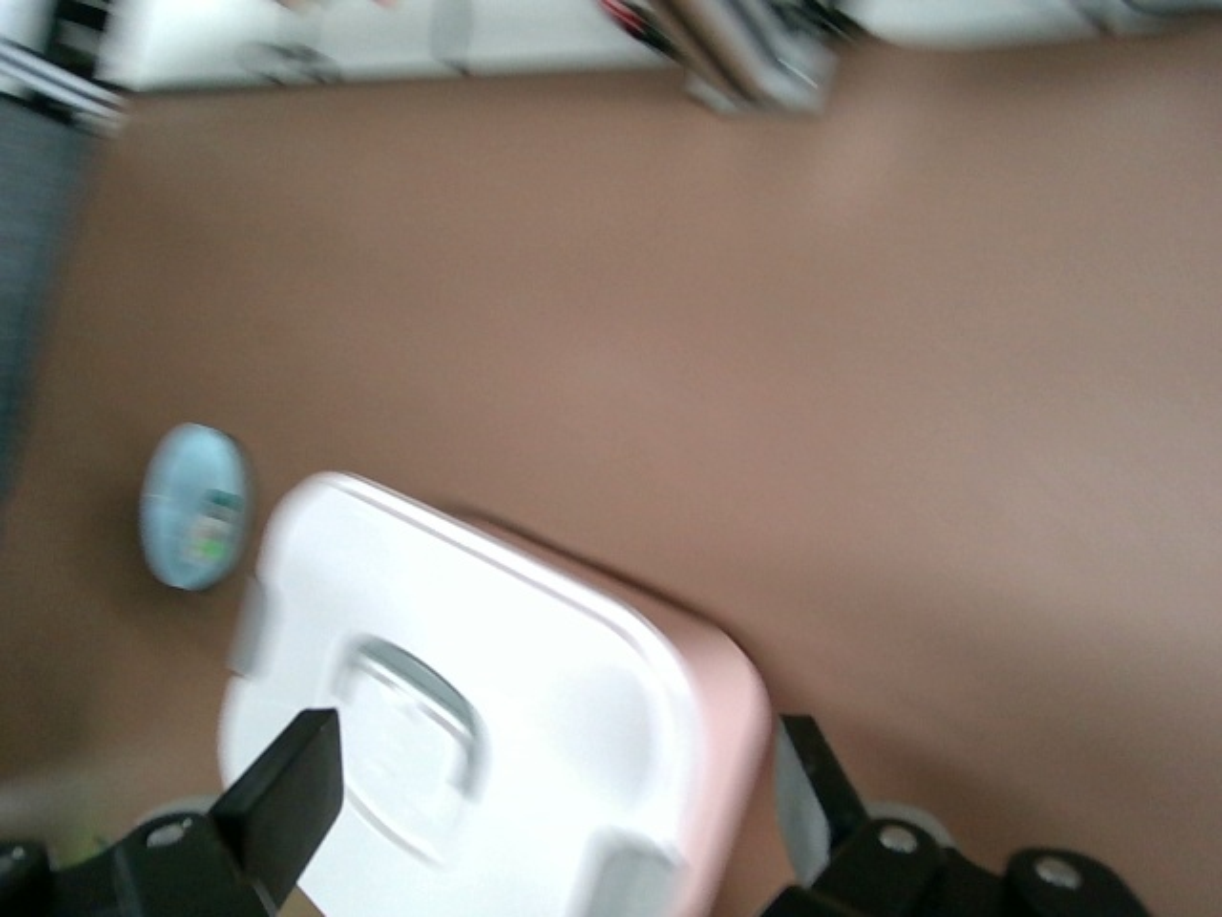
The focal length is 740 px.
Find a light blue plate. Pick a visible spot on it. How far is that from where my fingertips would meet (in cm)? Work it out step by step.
Where the fingertips would meet: pixel (566, 731), depth ~ 16.4 cm
Light blue plate: pixel (197, 482), depth ~ 84.5 cm
Ahead = object depth - fingertip depth = 84.5 - 16.4 = 68.1 cm
Right of the fingertips ~ -47.0 cm
Down from the fingertips ~ -3.6 cm
Distance = sqrt(ahead**2 + right**2 + down**2) = sqrt(68.1**2 + (-47.0)**2 + (-3.6)**2) = 82.8 cm
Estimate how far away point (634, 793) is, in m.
0.319
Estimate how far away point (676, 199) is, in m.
0.527
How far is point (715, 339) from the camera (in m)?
0.496
